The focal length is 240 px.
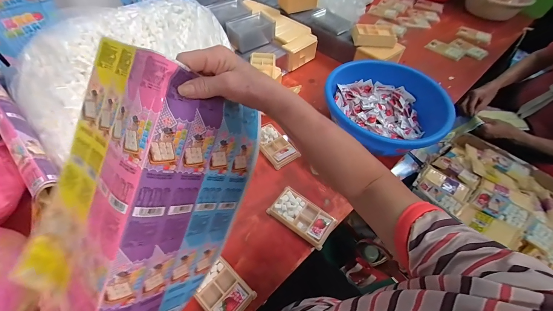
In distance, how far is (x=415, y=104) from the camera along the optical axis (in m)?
0.698

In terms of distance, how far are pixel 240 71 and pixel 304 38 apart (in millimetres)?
698

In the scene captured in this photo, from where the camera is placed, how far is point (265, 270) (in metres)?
0.472

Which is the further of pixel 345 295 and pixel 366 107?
pixel 366 107

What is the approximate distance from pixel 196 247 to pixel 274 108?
0.763 ft

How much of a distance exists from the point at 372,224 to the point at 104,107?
0.392 meters

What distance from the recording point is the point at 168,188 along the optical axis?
0.282 meters

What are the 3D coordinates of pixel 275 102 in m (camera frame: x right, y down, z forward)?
(-0.001, -0.064, 0.290)

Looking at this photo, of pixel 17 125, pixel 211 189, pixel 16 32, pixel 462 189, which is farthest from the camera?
pixel 462 189

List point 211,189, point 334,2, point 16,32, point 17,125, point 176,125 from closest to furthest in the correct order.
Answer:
1. point 176,125
2. point 211,189
3. point 17,125
4. point 16,32
5. point 334,2

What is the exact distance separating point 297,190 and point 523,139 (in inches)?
32.43

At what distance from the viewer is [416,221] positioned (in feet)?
0.904

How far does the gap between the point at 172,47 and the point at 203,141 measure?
1.448 ft

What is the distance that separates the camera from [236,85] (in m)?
0.265

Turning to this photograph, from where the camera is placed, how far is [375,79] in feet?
2.411

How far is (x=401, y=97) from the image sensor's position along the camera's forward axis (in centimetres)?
71.7

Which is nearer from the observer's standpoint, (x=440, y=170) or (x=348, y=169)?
(x=348, y=169)

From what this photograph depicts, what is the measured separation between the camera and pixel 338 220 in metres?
0.543

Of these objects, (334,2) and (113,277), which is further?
(334,2)

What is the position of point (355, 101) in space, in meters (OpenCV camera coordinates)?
(0.235, -0.161, 0.721)

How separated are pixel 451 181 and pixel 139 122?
34.75 inches

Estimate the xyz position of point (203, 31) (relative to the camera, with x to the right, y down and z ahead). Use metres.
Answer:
(-0.192, -0.325, 0.637)

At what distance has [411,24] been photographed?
42.02 inches
